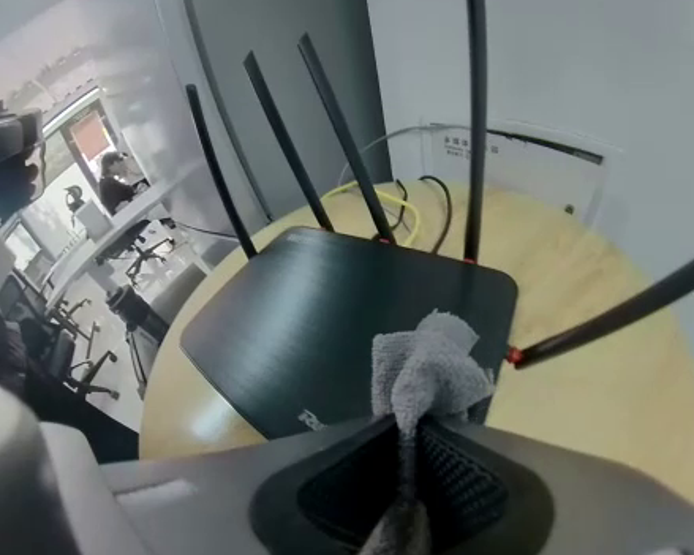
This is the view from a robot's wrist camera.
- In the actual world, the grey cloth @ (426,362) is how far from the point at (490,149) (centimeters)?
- Approximately 37.9 centimeters
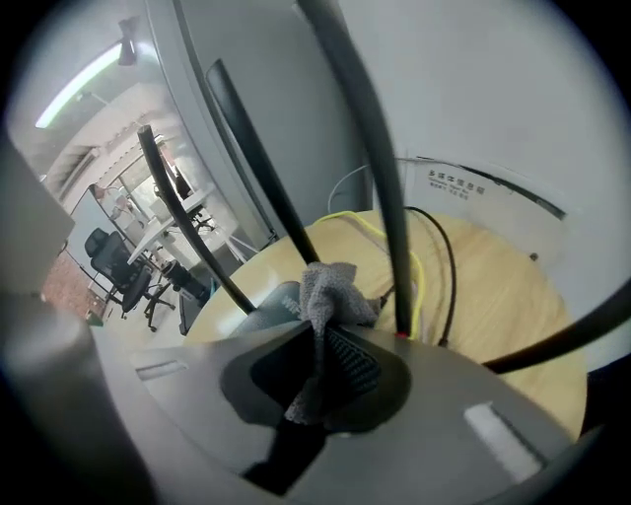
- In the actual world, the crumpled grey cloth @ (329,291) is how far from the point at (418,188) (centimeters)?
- Approximately 30.7 centimeters
